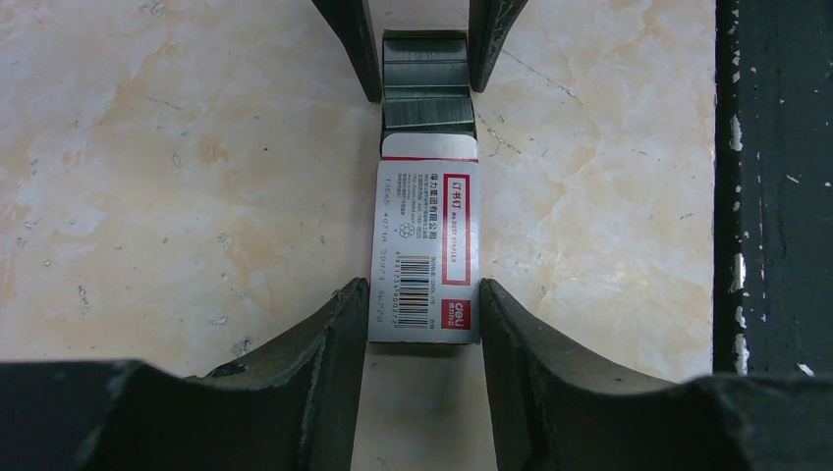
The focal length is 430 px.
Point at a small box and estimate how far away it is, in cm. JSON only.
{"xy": [426, 226], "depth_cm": 15.3}
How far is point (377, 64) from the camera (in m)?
0.16
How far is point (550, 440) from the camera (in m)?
0.07
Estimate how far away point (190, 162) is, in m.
0.17
